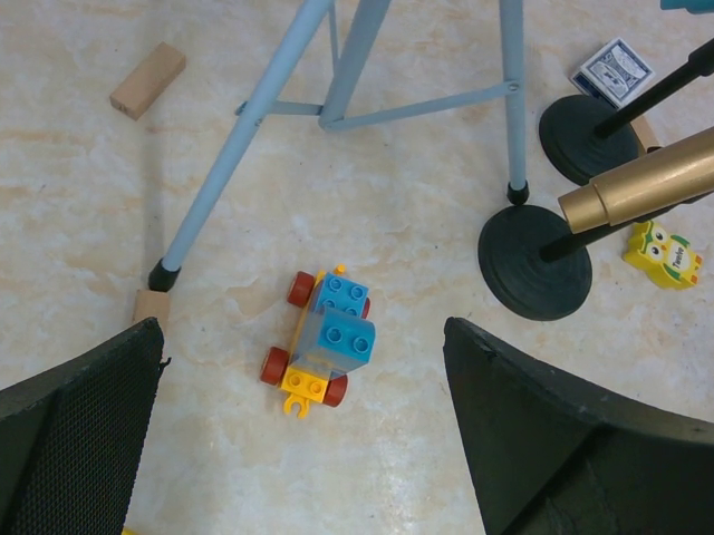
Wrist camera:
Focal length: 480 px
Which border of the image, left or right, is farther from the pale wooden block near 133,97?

Right.

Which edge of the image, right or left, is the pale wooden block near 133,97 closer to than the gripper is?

Left.

